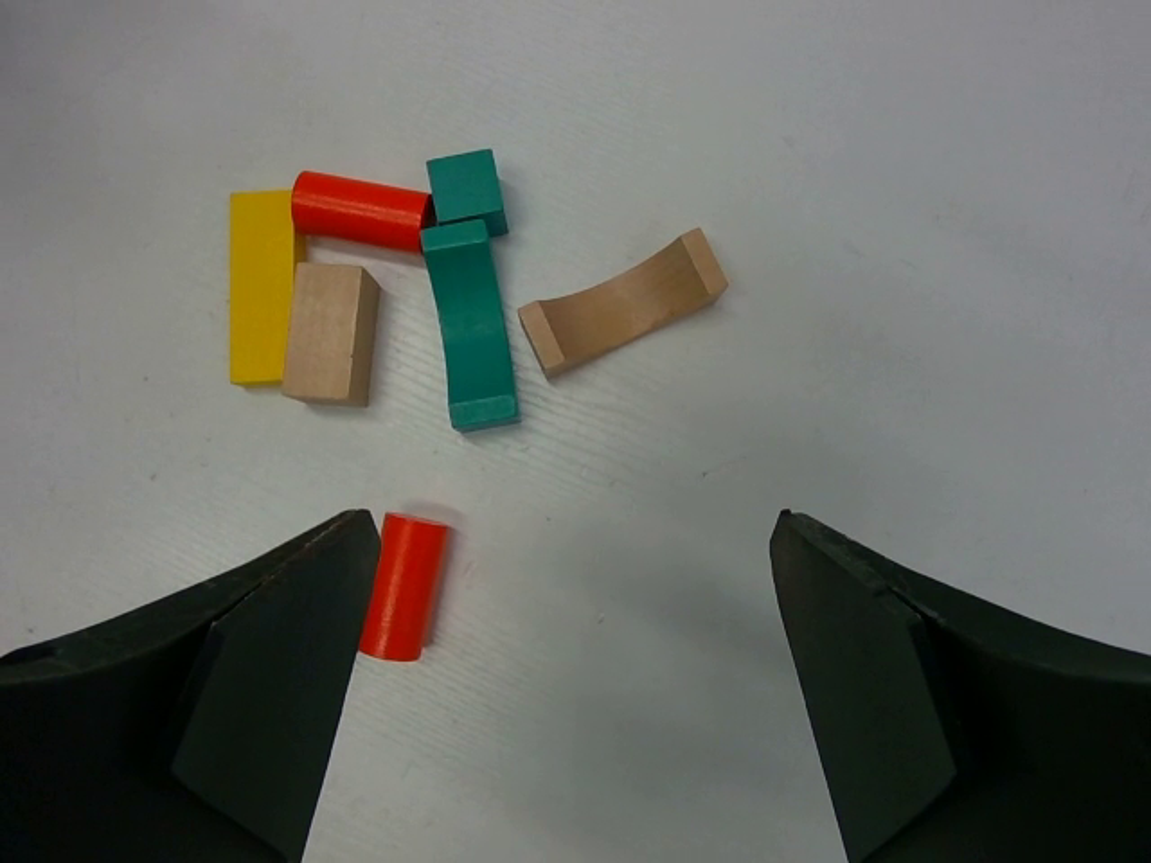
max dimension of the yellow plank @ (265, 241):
0.07 m
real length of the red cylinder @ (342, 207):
0.05 m
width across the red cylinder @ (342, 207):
0.02 m
